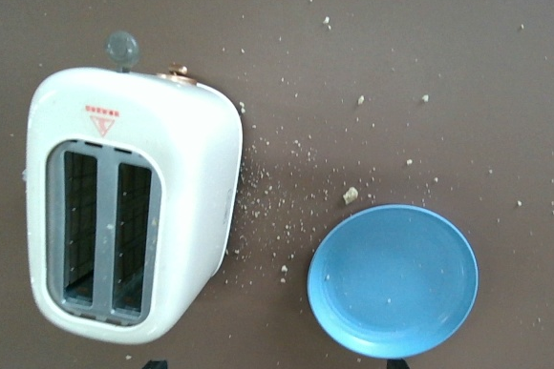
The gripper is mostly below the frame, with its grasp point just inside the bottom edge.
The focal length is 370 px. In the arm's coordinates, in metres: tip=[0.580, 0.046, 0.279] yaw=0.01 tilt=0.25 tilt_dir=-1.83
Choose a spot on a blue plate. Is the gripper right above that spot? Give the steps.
Blue plate: at (393, 276)
Where the gripper would land: (309, 202)
Offset right in the picture: about 0.100 m
Offset up in the picture: about -0.090 m
Picture right, in the arm's axes = (cos(yaw), sin(yaw)) = (cos(0.01), sin(0.01)) = (1.000, 0.010)
Picture up, in the arm's axes = (-sin(yaw), cos(yaw)) = (-0.010, 1.000)
Move = offset right * picture right + offset up * picture up = 0.100 * (1.000, 0.010) + (-0.090) * (-0.010, 1.000) = (0.101, -0.089) m
Goal = tip + move = (0.580, 0.046) + (0.101, -0.089) = (0.681, -0.043) m
Distance to move = sqrt(0.101^2 + (-0.089)^2) = 0.135 m
Lined up (within 0.02 m)? 0.135 >= 0.02, so no
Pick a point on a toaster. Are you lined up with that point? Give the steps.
Toaster: at (132, 169)
Where the gripper would land: (309, 202)
Offset right in the picture: about -0.126 m
Offset up in the picture: about 0.066 m
Picture right, in the arm's axes = (cos(yaw), sin(yaw)) = (cos(0.01), sin(0.01)) = (1.000, 0.010)
Picture up, in the arm's axes = (-sin(yaw), cos(yaw)) = (-0.010, 1.000)
Move = offset right * picture right + offset up * picture up = -0.126 * (1.000, 0.010) + 0.066 * (-0.010, 1.000) = (-0.127, 0.065) m
Goal = tip + move = (0.580, 0.046) + (-0.127, 0.065) = (0.453, 0.111) m
Distance to move = sqrt((-0.127)^2 + 0.065^2) = 0.143 m
Lined up (within 0.02 m)? 0.143 >= 0.02, so no
